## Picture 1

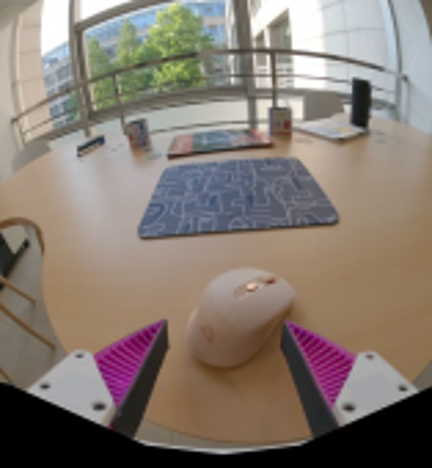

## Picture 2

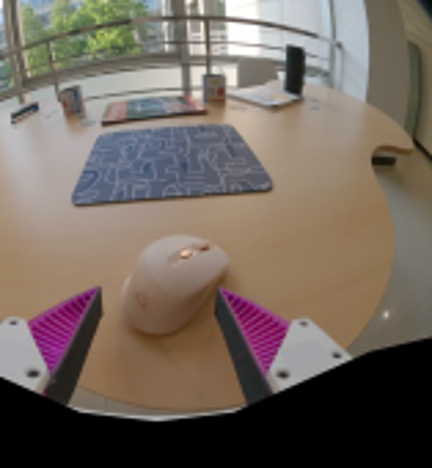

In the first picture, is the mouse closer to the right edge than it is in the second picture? Yes
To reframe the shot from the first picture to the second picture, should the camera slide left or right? Right
